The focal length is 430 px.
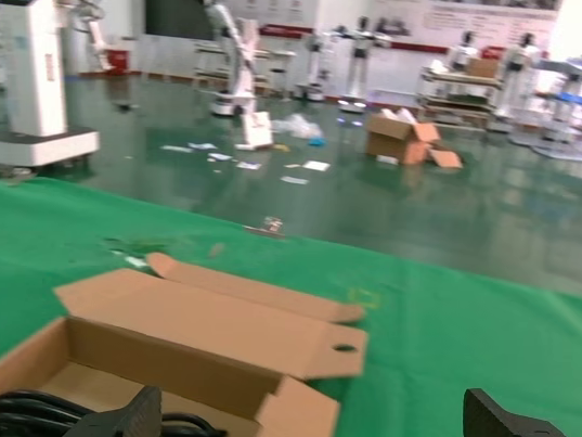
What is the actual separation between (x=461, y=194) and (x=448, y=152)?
0.83m

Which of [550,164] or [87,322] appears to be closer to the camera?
[87,322]

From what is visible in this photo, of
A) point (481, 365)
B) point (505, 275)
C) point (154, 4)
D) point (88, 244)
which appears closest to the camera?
point (481, 365)

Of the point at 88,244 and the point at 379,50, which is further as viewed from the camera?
the point at 379,50

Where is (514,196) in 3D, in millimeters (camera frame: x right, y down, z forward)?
(1988, -193, 3778)

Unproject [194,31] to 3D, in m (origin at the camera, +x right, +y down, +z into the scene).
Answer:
(-1.324, -2.557, 5.770)

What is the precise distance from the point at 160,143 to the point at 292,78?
2931 mm

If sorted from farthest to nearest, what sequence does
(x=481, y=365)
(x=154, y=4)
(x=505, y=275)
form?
(x=154, y=4) → (x=505, y=275) → (x=481, y=365)

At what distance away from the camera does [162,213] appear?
30.43 inches

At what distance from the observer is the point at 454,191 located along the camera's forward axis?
147.24 inches

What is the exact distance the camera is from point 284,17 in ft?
19.72

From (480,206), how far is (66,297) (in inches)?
138.63

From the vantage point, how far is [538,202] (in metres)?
3.73

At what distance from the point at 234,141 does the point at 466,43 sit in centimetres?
350.4

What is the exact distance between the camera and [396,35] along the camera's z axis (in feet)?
19.01

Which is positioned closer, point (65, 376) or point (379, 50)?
point (65, 376)

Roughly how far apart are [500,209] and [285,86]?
382.9 cm

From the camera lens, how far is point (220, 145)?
4120mm

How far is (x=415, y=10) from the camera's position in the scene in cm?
563.8

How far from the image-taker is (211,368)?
14.96 inches

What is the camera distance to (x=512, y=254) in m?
2.75

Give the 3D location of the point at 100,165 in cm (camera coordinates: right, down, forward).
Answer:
(-148.4, -41.3, 327.6)

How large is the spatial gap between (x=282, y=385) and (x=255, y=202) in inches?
107.42
